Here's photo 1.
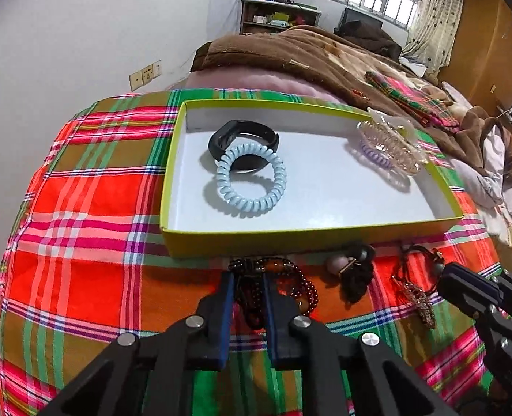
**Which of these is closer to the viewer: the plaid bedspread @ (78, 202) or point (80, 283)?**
point (80, 283)

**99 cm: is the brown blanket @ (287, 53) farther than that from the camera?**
no

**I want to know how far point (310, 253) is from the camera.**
15.1 cm

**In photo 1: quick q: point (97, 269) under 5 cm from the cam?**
no

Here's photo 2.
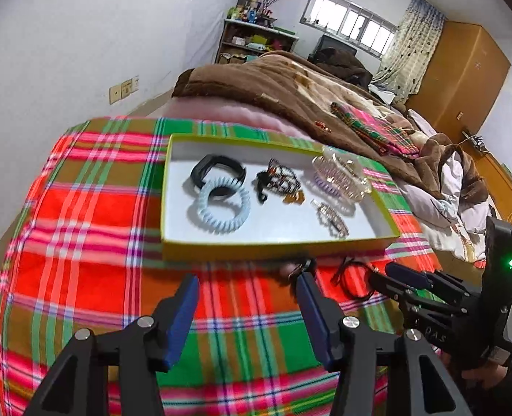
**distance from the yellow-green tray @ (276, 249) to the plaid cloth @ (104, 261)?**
14.7 cm

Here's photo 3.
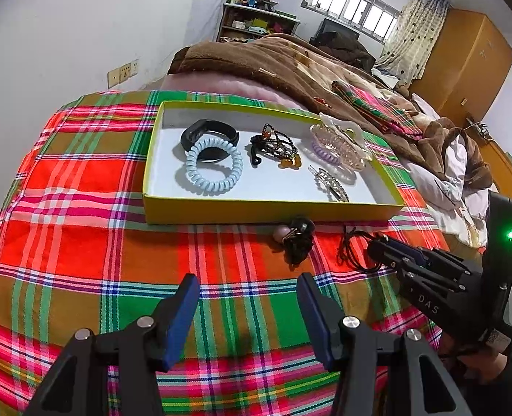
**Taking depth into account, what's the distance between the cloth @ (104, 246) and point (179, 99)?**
24.0 cm

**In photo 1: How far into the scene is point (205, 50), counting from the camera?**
39.6 cm

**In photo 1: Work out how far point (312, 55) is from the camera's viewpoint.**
45.8 cm

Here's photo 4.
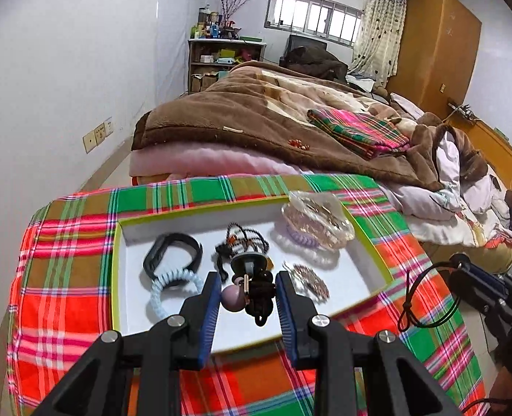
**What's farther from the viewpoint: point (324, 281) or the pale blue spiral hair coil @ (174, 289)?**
point (324, 281)

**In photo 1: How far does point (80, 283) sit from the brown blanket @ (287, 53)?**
52.1 cm

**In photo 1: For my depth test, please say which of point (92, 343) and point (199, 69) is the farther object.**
point (199, 69)

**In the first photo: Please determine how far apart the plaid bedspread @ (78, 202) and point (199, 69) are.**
37.7 cm

